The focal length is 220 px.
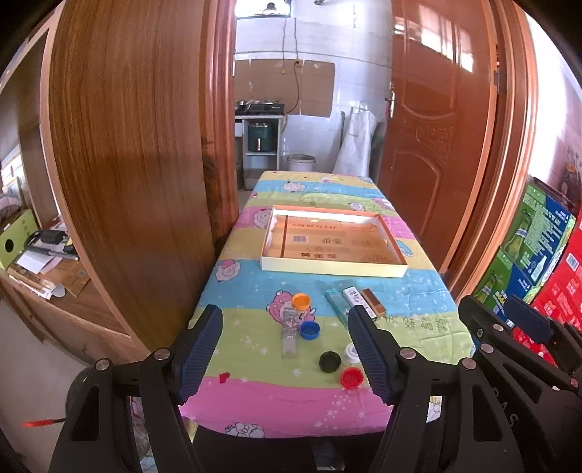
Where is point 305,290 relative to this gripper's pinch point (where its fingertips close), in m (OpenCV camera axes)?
(0.033, 0.040, 0.269)

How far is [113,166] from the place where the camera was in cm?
15.1

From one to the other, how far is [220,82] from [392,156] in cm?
115.6

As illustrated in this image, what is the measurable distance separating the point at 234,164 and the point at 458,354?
0.660 metres

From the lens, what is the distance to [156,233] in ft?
0.818

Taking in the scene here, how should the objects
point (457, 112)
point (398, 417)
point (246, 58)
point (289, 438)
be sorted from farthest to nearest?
point (246, 58), point (457, 112), point (289, 438), point (398, 417)

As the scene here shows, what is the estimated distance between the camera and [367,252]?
484 mm

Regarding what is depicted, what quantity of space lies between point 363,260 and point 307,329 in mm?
205

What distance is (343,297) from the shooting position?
0.386m

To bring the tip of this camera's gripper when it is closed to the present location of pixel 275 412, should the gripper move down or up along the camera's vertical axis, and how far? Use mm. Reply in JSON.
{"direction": "down", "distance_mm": 168}

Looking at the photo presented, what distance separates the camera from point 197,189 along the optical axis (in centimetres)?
37.1

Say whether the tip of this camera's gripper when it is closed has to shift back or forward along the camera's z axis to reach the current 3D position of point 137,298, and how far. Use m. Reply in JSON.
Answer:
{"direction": "forward", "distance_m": 0.076}

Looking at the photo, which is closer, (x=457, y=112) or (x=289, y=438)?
(x=289, y=438)

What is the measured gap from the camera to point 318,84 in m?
1.899

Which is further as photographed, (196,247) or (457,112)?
(457,112)

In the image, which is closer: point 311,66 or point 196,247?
point 196,247

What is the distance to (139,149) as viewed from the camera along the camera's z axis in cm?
18.7

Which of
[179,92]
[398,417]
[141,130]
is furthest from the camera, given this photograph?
[179,92]

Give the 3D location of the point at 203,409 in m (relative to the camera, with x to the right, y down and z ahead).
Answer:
(-0.107, 0.205, 0.219)

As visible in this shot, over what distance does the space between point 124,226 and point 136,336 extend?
0.408 feet

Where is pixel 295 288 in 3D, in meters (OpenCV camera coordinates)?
(0.015, 0.072, 0.403)

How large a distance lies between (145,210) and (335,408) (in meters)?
0.332

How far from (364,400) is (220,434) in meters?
0.191

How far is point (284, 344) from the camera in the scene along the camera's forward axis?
0.982ft

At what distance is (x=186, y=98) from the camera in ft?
0.856

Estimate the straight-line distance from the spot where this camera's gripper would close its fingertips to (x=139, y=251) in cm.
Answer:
18.8

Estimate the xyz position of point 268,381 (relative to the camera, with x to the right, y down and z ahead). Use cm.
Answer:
(-2.5, 17.4, 25.9)
